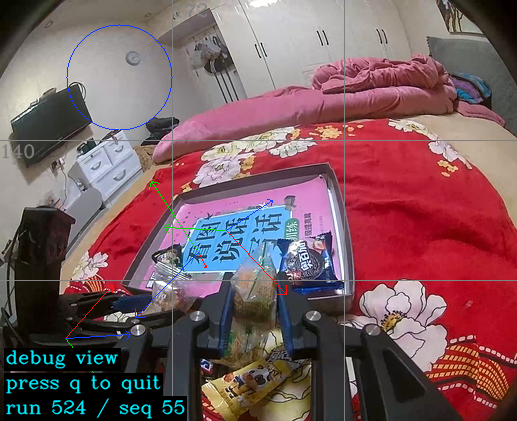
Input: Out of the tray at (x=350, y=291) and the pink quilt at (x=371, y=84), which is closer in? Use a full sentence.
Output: Between the pink quilt at (x=371, y=84) and the tray at (x=350, y=291), the nearer to the camera turns out to be the tray.
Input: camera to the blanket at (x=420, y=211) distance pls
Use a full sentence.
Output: The depth of the blanket at (x=420, y=211) is 7.2 inches.
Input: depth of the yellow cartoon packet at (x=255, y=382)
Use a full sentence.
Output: The range from the camera to the yellow cartoon packet at (x=255, y=382) is 4.4 inches.
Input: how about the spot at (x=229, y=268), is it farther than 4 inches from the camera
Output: yes
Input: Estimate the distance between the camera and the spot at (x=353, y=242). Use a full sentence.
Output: The camera is separated from the spot at (x=353, y=242) by 8.1 inches.
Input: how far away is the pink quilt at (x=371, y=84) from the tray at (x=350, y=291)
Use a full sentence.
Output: A string stretched from the tray at (x=350, y=291) to the pink quilt at (x=371, y=84) would measure 29.4 inches.
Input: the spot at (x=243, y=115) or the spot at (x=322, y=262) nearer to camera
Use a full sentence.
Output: Of the spot at (x=243, y=115) and the spot at (x=322, y=262), the lower depth value goes to the spot at (x=322, y=262).
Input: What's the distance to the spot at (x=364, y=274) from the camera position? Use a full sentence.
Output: In camera coordinates, the spot at (x=364, y=274) has a depth of 6.8 inches.
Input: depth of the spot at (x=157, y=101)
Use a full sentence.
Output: As far as I can tell, the spot at (x=157, y=101) is 78.6 inches from the camera.
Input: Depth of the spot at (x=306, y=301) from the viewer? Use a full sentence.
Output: The distance from the camera to the spot at (x=306, y=301) is 3.5 inches.
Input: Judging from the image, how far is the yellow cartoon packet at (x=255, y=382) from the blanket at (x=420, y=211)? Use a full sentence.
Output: The straight-line distance between the yellow cartoon packet at (x=255, y=382) and the blanket at (x=420, y=211) is 10.0 inches.
